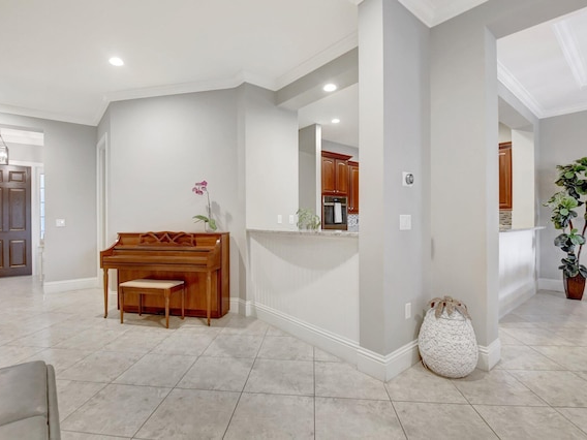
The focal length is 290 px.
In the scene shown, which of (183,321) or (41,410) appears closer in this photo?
(41,410)

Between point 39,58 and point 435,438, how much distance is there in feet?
15.3

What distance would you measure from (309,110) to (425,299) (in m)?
3.10

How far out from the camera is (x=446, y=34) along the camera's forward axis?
7.85ft

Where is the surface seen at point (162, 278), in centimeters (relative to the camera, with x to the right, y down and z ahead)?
(-154, 68, 339)

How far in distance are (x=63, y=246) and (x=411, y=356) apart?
5.14 meters

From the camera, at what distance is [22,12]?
232 centimetres

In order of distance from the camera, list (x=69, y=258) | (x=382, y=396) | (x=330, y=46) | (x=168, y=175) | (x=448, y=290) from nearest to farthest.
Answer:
(x=382, y=396), (x=448, y=290), (x=330, y=46), (x=168, y=175), (x=69, y=258)

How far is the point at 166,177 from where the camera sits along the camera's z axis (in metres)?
3.73

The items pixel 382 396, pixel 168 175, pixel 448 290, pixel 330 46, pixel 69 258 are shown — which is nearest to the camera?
pixel 382 396

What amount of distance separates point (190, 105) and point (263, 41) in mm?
1345

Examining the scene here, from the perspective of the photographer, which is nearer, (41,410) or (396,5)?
(41,410)

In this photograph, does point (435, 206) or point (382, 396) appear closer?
point (382, 396)

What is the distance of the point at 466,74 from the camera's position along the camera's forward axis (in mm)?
2288

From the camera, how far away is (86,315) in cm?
339

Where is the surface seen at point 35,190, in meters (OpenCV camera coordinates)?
(-5.38, -0.62, 5.93)

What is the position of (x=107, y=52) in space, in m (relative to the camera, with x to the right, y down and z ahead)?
(-1.88, -1.70, 2.91)

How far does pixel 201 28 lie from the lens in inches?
102

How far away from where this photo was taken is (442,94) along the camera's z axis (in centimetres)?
240

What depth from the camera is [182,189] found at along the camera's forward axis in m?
3.68

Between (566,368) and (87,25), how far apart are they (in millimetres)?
4772

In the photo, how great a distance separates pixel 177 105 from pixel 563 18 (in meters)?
3.79

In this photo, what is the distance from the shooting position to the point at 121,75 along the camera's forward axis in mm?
3395
